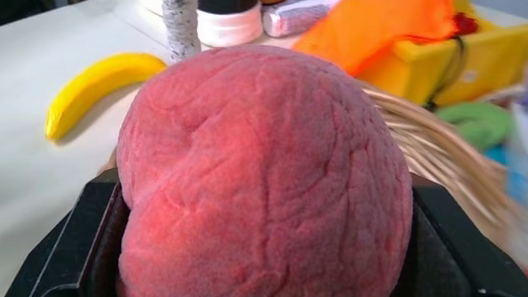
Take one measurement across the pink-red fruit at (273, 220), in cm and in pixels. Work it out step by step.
True size: about 4.9 cm
Endpoints: (128, 220), (412, 220)
Apparent size = 412 - 128 = 284 px
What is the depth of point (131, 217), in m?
0.067
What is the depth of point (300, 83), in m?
0.066
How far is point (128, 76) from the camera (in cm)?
42.3
